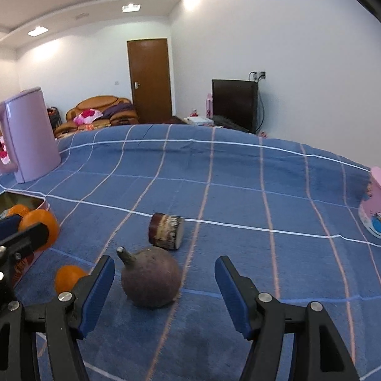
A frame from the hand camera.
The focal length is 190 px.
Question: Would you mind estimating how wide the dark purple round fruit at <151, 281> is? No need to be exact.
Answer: Looks like 5cm.

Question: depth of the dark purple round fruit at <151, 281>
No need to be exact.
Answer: I'd estimate 12cm.

